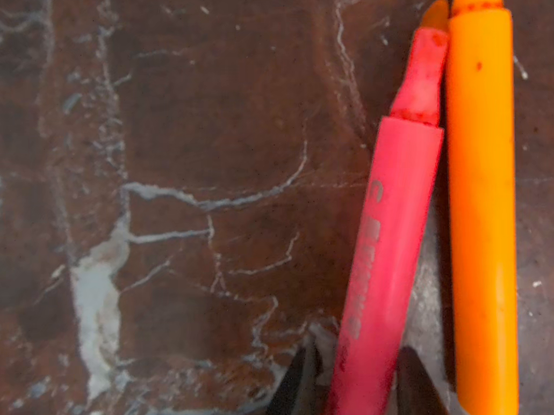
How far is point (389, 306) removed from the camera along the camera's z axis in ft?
0.27

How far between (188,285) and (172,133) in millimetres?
36

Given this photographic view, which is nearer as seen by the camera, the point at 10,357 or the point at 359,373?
the point at 359,373

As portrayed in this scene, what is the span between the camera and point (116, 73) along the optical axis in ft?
0.29

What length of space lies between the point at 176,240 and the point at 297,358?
0.04 meters

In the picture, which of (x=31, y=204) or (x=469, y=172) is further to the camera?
(x=31, y=204)

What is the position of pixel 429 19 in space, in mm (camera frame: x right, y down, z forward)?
(36, -42, 76)

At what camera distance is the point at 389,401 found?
0.10m

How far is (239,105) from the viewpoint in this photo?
89 millimetres

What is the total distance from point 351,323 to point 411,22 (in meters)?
0.07

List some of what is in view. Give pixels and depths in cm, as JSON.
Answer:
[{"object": "red-brown marble tabletop", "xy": [10, 119], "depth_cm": 9.4}, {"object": "uncapped pink-red marker pen", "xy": [378, 233], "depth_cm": 7.9}, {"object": "uncapped orange marker pen", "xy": [479, 205], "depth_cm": 7.6}]

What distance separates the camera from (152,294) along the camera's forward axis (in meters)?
0.10

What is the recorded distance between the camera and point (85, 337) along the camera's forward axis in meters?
0.11

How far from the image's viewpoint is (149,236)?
0.10 m

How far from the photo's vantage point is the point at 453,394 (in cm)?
10.2

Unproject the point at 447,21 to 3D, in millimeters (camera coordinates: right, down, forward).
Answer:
(39, -40, 73)

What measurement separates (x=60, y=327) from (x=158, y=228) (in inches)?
1.29
